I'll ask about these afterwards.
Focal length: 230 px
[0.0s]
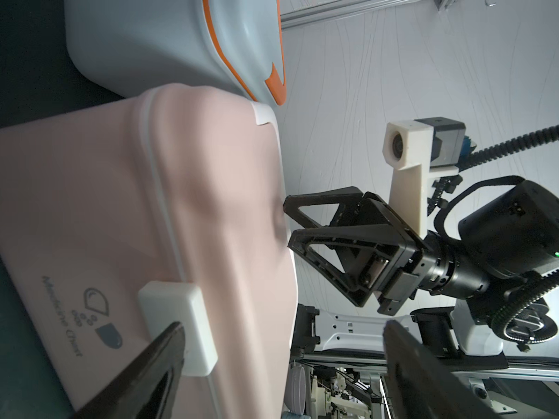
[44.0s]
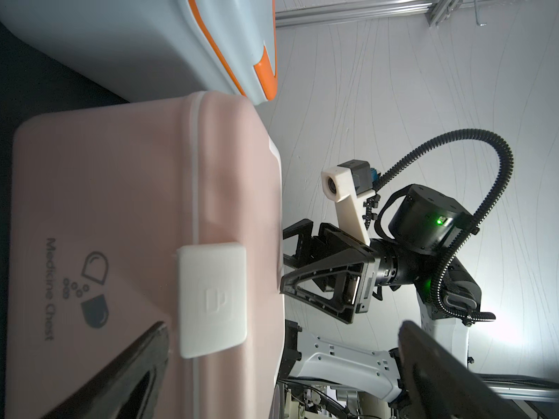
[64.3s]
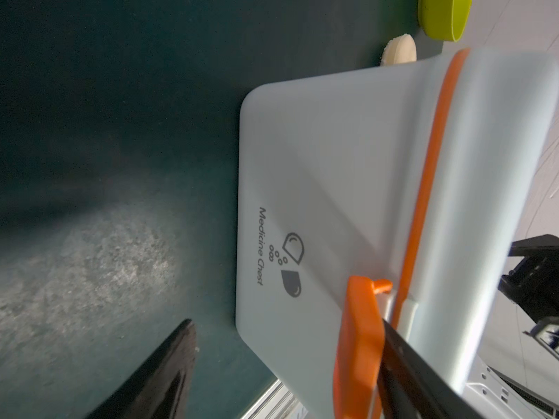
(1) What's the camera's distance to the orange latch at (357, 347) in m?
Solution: Approximately 0.079 m
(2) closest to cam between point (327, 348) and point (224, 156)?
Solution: Point (327, 348)
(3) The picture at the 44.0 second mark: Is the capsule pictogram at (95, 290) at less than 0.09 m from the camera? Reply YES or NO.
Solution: NO
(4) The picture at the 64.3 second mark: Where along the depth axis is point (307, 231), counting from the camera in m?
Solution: Approximately 0.135 m
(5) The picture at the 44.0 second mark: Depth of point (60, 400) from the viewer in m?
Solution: Approximately 0.134 m
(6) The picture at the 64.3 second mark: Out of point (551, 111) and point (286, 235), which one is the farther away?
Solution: Point (286, 235)
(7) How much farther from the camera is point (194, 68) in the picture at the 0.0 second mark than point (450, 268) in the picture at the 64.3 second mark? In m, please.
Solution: 0.089 m
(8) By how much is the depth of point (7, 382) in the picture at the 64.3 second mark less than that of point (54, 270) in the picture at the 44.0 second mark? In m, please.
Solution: 0.023 m
